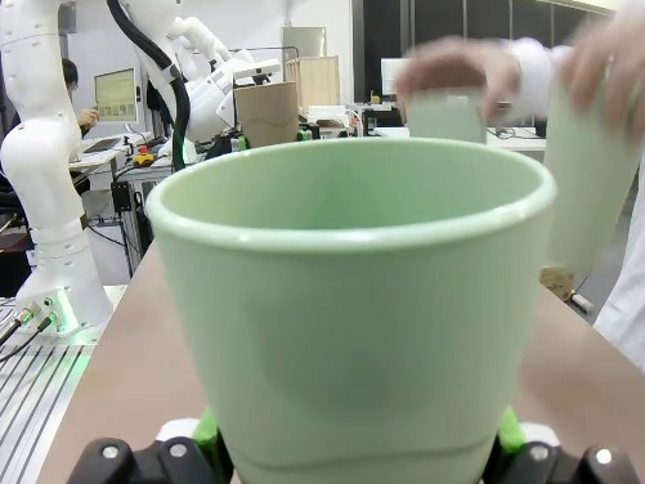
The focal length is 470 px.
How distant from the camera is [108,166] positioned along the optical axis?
86.49 inches

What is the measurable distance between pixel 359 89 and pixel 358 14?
97.0 cm

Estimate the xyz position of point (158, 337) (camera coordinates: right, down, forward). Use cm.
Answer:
(-20.1, 11.8, 53.6)

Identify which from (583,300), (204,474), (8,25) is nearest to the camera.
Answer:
(204,474)

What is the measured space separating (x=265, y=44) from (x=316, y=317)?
5.903 metres

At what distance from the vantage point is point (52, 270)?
0.753 m

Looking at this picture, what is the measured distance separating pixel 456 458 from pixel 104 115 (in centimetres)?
329.1

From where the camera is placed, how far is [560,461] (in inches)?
3.65

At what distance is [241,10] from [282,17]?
52.3cm

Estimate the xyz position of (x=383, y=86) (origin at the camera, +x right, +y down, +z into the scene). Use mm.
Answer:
(704, -1813, 5172)

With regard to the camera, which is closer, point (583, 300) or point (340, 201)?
point (340, 201)

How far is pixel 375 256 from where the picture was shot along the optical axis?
6.1 cm

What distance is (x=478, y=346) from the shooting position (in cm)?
7.3

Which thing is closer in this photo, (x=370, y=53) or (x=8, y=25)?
(x=8, y=25)

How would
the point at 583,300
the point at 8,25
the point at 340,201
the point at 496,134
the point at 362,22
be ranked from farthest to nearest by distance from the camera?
the point at 362,22 → the point at 583,300 → the point at 496,134 → the point at 8,25 → the point at 340,201

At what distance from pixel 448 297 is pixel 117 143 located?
2.936 meters

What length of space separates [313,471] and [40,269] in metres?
0.861

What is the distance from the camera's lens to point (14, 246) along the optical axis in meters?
1.993

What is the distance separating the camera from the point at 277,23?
17.387 ft

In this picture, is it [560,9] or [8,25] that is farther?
[560,9]

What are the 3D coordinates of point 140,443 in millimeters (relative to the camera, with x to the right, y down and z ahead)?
(-164, 181, 368)

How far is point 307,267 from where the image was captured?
2.46 inches

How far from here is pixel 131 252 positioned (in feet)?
7.776
